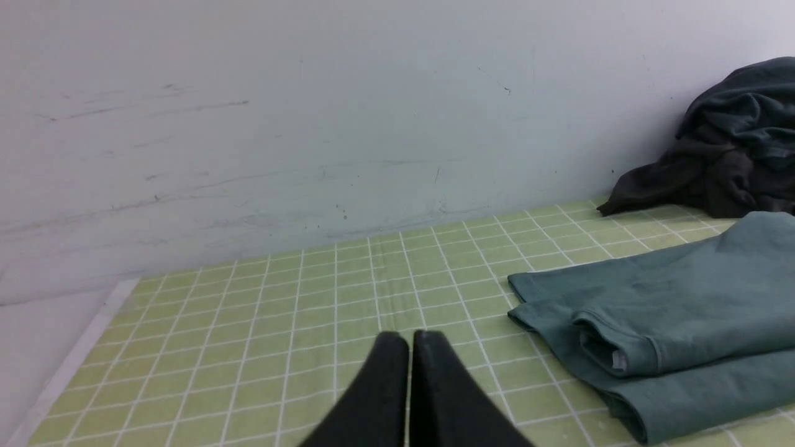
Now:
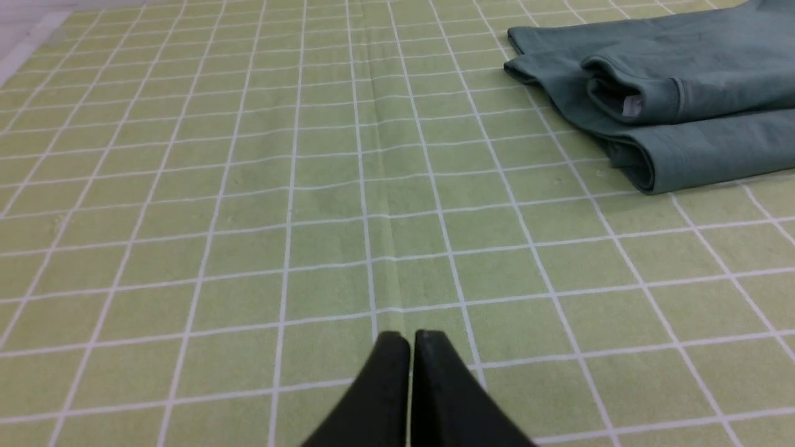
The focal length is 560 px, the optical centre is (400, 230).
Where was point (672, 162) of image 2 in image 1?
[659, 419]
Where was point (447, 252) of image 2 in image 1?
out of view
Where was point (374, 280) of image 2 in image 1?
out of view
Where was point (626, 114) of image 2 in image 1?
[615, 367]
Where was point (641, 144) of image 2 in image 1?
[629, 402]
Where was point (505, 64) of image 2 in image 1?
[509, 313]
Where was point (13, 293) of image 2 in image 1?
out of view
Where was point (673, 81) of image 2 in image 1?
[648, 340]
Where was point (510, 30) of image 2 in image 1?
[510, 276]
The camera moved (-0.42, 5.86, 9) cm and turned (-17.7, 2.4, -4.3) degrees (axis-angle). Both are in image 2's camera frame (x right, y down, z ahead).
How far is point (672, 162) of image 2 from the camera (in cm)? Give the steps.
Match in image 1: (659, 419)
Lens distortion: small
Without the rotation = (659, 419) rotated by (17.7, -2.4, 4.3) degrees = (610, 254)
Parallax in y = 254 − 162 = 92 px
Pixels from centre = 254 − 230 = 24 px
Depth = (focal length × move down − pixels from centre × move ahead) / parallax = (560 × 5.86 − 24 × 9) / 92 = (3281.6 − 216) / 92 = 3065.6 / 92 = 33.3 cm
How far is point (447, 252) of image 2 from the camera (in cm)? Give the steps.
Match in image 1: out of view, so can't triangulate
Estimated depth ≈ 32.7 cm
